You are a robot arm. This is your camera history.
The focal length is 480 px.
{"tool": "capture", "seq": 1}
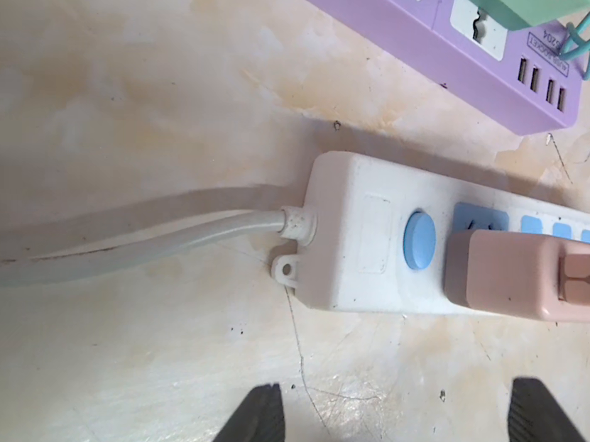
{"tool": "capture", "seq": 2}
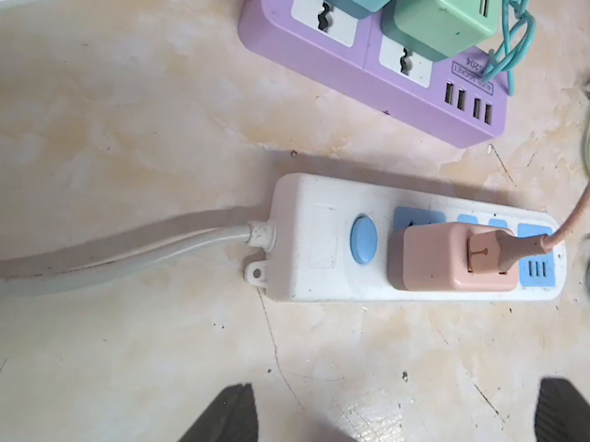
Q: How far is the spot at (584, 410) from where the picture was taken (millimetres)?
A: 78 millimetres from the camera.
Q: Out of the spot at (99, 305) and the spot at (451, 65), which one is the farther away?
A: The spot at (451, 65), it's more distant.
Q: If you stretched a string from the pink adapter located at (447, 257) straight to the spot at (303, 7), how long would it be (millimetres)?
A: Estimated: 124 millimetres.
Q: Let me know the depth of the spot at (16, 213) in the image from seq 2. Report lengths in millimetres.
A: Maybe 198 millimetres.
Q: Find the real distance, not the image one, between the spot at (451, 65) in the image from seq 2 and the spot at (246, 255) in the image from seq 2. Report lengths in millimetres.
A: Approximately 145 millimetres.
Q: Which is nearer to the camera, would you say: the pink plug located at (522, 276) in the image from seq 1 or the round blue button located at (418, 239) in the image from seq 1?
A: The pink plug sits closer.
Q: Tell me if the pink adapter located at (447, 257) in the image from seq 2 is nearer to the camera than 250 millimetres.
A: yes
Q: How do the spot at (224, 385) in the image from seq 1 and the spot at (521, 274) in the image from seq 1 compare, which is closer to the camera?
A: The spot at (521, 274) in the image from seq 1 is in front.
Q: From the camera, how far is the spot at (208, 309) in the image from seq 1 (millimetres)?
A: Looks like 176 millimetres.
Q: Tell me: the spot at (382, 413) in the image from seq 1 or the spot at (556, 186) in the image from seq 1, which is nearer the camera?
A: The spot at (382, 413) in the image from seq 1 is nearer the lens.
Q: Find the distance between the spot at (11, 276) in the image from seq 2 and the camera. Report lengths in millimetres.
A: The spot at (11, 276) in the image from seq 2 sits about 197 millimetres away.
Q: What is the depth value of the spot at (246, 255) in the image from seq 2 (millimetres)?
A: Depth: 231 millimetres.
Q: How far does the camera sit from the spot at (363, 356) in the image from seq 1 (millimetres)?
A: Around 204 millimetres.
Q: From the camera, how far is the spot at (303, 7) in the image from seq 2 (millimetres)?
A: Roughly 214 millimetres from the viewpoint.
